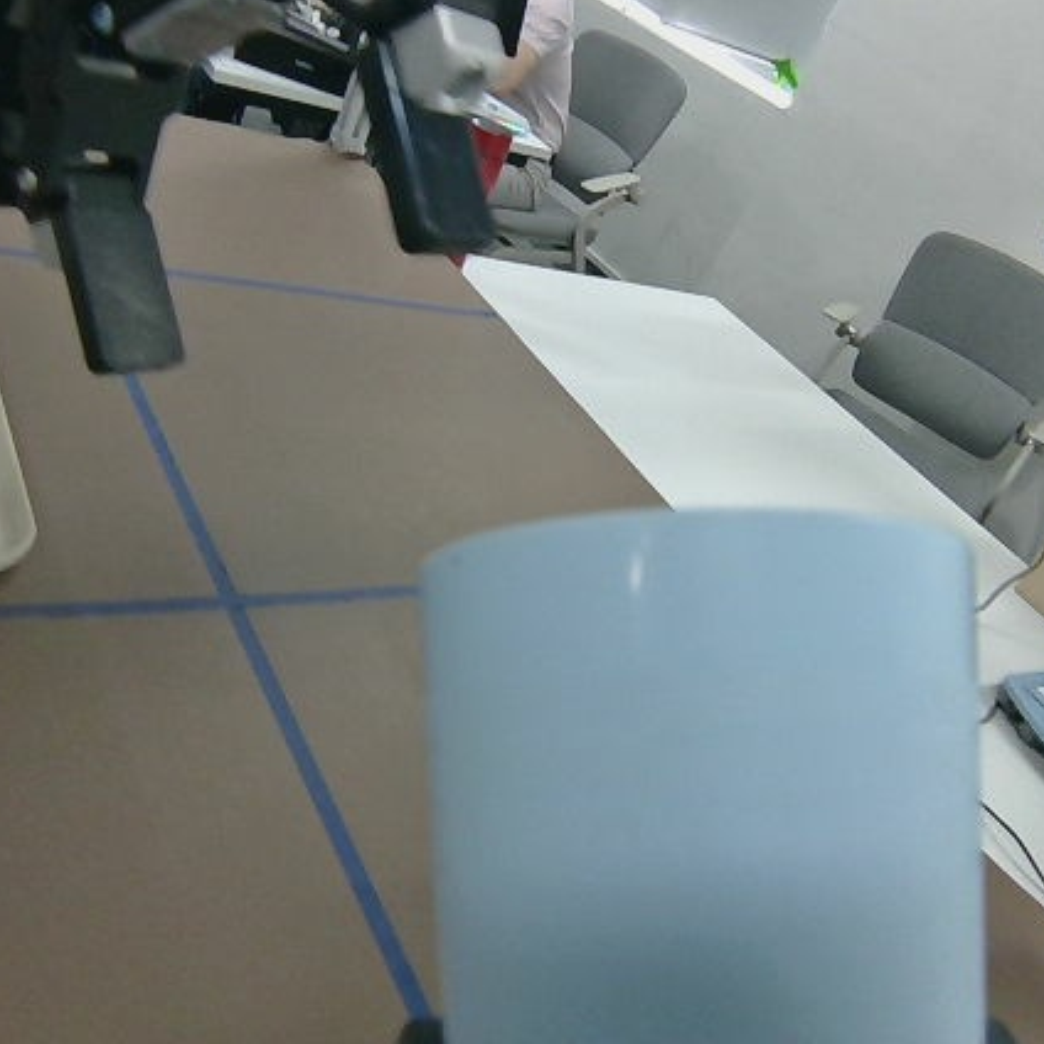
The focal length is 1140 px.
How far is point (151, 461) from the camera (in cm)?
71.0
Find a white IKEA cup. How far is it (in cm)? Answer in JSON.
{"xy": [707, 712], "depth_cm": 10.8}
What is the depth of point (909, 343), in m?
2.72
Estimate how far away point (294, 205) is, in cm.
117.8
